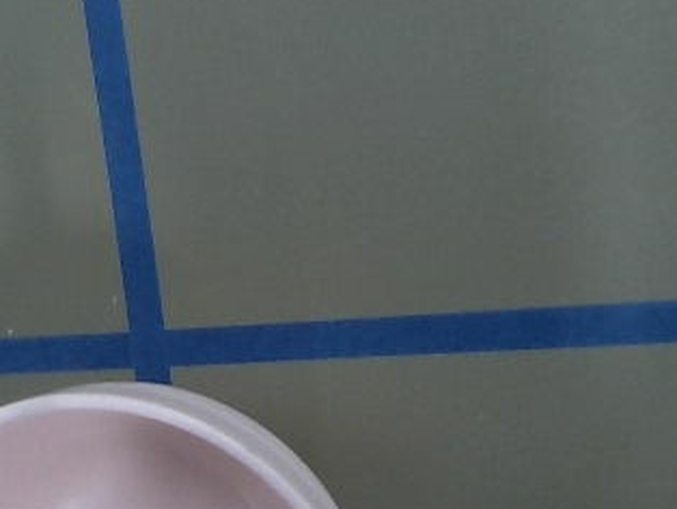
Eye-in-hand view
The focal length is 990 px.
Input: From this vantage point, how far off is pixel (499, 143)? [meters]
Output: It's 0.242 m away.
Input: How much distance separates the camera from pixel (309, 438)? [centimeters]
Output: It's roughly 26.2 cm from the lens.
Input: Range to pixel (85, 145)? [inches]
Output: About 10.1 in.
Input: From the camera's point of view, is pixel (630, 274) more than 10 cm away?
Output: yes
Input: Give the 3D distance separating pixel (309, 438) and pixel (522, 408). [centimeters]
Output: Close to 5.4 cm.
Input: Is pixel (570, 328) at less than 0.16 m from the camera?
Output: no
